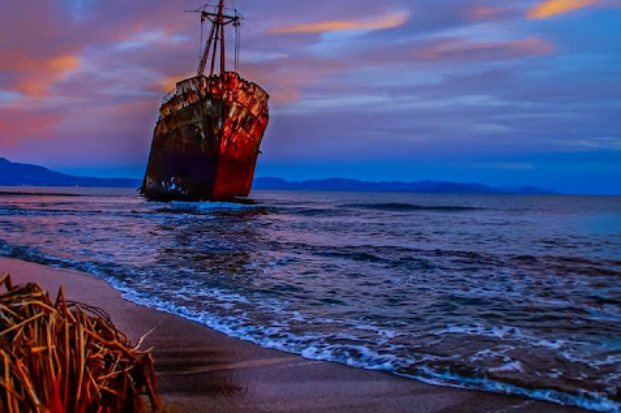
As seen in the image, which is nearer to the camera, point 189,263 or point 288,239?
point 189,263

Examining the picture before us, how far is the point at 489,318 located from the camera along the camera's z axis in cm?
561

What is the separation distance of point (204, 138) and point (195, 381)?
27.6 metres

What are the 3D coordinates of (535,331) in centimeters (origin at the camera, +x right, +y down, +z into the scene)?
(219, 122, 513)

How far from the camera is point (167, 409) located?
2.78 meters

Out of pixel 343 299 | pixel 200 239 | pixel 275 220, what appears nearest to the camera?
pixel 343 299

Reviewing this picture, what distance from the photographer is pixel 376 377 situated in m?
3.70

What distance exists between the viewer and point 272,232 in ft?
53.7

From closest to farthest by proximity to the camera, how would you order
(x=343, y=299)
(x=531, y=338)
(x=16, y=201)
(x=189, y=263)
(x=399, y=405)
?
1. (x=399, y=405)
2. (x=531, y=338)
3. (x=343, y=299)
4. (x=189, y=263)
5. (x=16, y=201)

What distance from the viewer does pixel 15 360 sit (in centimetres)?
179

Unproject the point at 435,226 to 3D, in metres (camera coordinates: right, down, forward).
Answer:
(5.04, 0.80, 21.15)

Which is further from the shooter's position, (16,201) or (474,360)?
(16,201)

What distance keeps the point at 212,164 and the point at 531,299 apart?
25.5 metres

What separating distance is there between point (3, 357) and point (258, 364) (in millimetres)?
2355

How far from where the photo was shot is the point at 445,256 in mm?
11149

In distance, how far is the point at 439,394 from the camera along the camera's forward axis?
11.2 feet

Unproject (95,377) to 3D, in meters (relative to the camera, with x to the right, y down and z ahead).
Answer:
(-0.89, 0.71, 2.08)

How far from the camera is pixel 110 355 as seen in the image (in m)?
2.18

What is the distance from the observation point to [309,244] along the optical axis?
13.1 m

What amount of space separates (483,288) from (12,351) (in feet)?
21.8

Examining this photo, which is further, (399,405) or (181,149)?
(181,149)

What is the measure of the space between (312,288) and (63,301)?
5.23 metres

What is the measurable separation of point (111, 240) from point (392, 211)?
24199 mm
